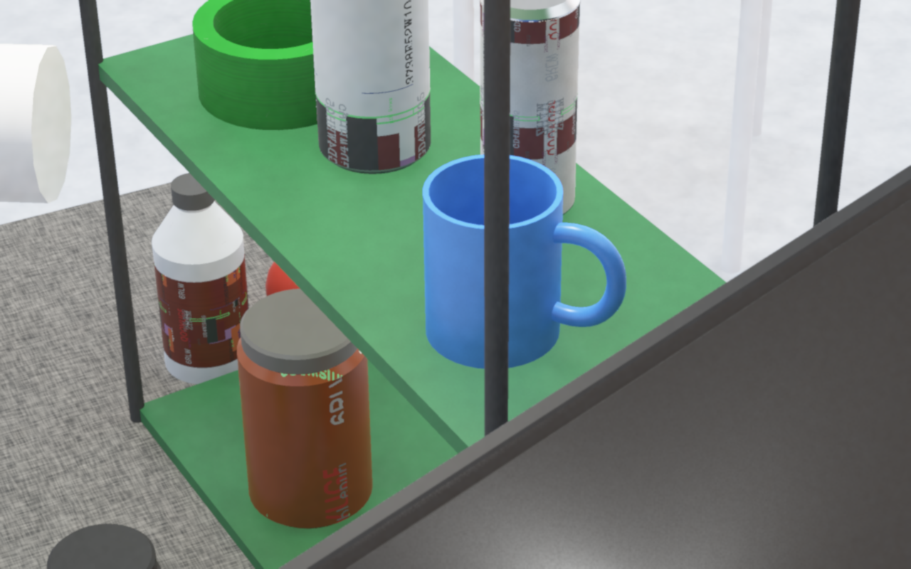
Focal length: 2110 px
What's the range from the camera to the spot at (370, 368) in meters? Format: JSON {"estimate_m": 1.52}
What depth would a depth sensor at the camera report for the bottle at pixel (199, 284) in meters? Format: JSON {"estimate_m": 1.48}
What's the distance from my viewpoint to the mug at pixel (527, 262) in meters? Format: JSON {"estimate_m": 1.03}
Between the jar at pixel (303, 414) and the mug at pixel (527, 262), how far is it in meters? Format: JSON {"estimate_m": 0.33}
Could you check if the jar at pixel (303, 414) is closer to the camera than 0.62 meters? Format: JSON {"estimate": false}
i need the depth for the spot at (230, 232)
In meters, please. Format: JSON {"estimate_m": 1.48}
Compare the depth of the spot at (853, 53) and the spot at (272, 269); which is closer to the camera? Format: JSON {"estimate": "spot at (853, 53)"}
